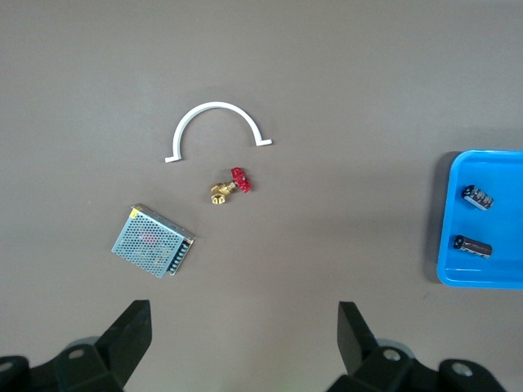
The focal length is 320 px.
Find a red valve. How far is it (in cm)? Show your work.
Pixel: (240, 180)
Opposite edges: (234, 168), (247, 191)
Apparent size = √((247 - 234)² + (191 - 168)²) = 26 px
True size ≈ 4.7 cm
Distance from the camera = focal length × true size / apparent size = 320 × 4.7 / 26 = 57.8 cm
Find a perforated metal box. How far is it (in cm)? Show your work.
Pixel: (153, 242)
Opposite edges: (124, 226), (183, 259)
Apparent size = √((183 - 124)² + (259 - 226)²) = 68 px
True size ≈ 12.6 cm
Distance from the camera = focal length × true size / apparent size = 320 × 12.6 / 68 = 59.3 cm
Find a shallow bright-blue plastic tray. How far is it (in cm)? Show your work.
Pixel: (494, 171)
Opposite edges: (480, 150), (480, 287)
Apparent size = 287 - 150 = 137 px
True size ≈ 26.4 cm
Distance from the camera = focal length × true size / apparent size = 320 × 26.4 / 137 = 61.7 cm
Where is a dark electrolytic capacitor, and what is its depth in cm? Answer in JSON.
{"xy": [466, 244], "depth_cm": 59.8}
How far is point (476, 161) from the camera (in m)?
0.59
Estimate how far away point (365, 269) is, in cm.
64.1
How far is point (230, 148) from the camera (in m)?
0.60
